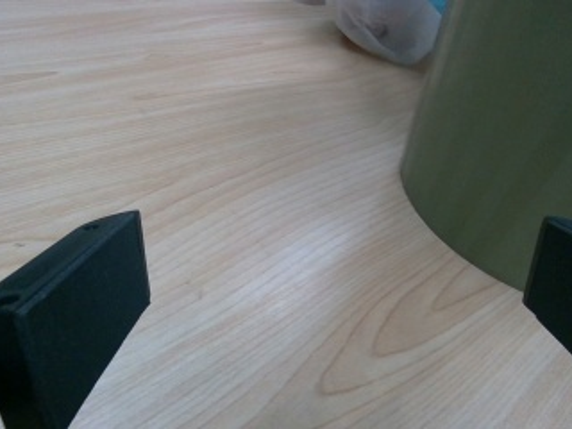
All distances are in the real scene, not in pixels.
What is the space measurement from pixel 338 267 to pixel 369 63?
25.3cm

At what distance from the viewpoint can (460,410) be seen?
0.14 meters

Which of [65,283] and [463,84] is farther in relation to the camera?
[463,84]

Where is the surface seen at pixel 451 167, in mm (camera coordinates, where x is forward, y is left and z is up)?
(191, -83, 24)

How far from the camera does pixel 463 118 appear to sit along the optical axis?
0.586 ft

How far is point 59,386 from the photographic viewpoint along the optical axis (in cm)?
6.2

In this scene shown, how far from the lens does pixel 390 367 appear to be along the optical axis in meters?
0.15

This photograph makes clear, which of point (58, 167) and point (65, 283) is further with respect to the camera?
point (58, 167)

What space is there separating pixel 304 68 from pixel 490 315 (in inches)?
9.82

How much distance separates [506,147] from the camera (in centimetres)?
16.5

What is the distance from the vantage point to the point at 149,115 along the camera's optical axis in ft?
0.84

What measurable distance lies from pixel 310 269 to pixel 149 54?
0.24 metres

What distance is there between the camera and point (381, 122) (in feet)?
0.95

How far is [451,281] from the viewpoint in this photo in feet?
0.62

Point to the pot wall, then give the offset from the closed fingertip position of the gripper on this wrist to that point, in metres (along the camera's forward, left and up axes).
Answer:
(546, 134), offset (0.040, -0.091, 0.039)

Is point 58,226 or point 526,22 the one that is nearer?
point 526,22

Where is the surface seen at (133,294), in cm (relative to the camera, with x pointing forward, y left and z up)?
(8.5, 3.3, -1.7)
